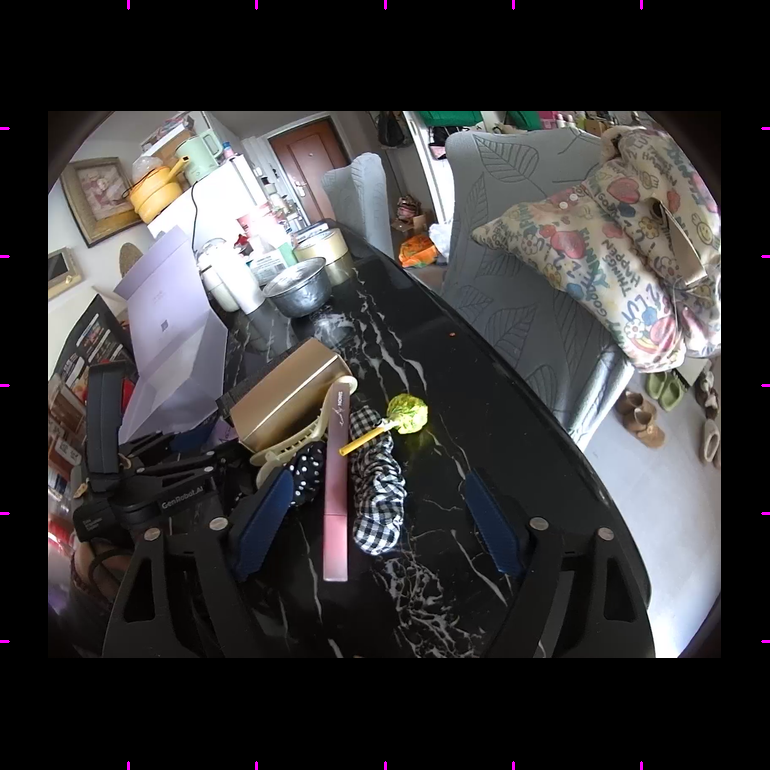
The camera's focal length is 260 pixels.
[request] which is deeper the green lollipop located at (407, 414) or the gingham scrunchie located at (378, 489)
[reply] the green lollipop
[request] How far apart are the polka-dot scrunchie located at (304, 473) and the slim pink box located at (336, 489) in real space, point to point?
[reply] ~2.8 centimetres
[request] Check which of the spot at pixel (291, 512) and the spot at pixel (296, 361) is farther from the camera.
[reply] the spot at pixel (296, 361)
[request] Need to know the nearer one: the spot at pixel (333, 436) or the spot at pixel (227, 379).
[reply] the spot at pixel (333, 436)
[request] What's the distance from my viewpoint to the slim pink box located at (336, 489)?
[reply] ~14.4 centimetres
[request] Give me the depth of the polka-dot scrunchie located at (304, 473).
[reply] ~15.9 centimetres
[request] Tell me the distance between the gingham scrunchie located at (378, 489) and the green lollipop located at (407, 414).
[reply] ~5.2 centimetres
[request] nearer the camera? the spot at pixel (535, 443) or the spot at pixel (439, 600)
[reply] the spot at pixel (439, 600)
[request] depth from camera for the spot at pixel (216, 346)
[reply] ~33.4 centimetres
